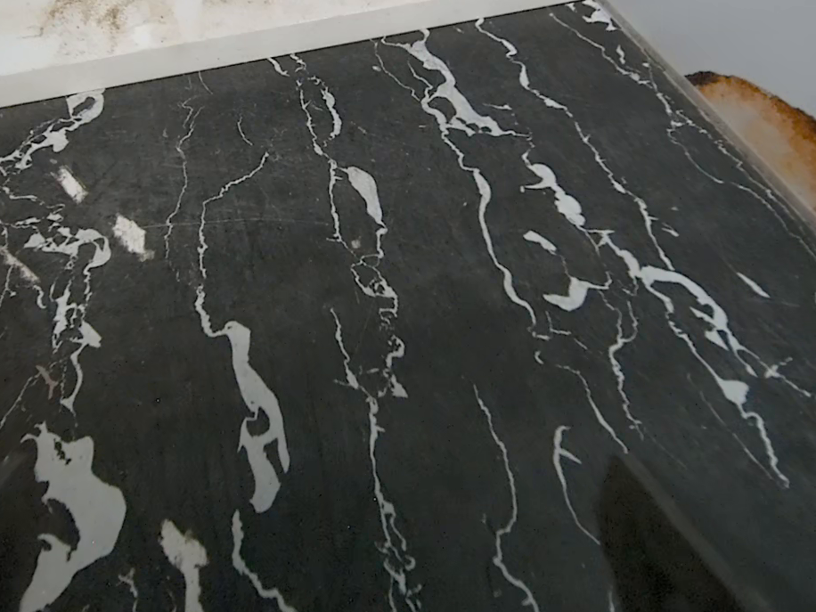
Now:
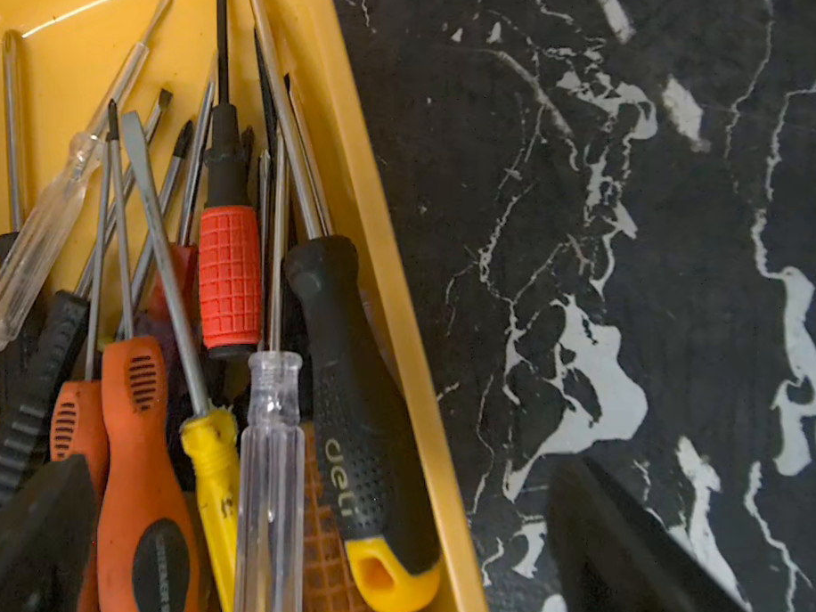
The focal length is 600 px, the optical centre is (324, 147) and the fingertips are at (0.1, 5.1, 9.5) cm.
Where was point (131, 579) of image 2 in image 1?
out of view
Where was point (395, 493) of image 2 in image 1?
out of view
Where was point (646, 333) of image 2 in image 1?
[117, 429]
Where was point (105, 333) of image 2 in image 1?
out of view
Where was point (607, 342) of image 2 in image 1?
[80, 456]
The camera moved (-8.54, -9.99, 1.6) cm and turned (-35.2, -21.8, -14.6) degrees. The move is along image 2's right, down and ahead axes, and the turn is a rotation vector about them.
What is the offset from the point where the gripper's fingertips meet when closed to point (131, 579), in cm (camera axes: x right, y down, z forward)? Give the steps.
Same point in image 1: out of view, so can't triangulate
Estimated depth ≈ 15.3 cm
Right of the camera ≈ -4.9 cm
Down from the camera ≈ 10.3 cm
Offset = (right, down, depth) - fingertips = (-4.9, 10.3, 15.3) - (0.1, 5.1, 9.5) = (-5.0, 5.2, 5.8) cm
Between the fingers? no
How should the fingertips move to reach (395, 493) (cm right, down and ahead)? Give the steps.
Same point in image 1: out of view, so can't triangulate
Estimated depth ≈ 14.4 cm
Right of the camera ≈ 1.7 cm
Down from the camera ≈ 7.7 cm
Offset = (right, down, depth) - fingertips = (1.7, 7.7, 14.4) - (0.1, 5.1, 9.5) = (1.6, 2.6, 4.9) cm
Between the fingers? no
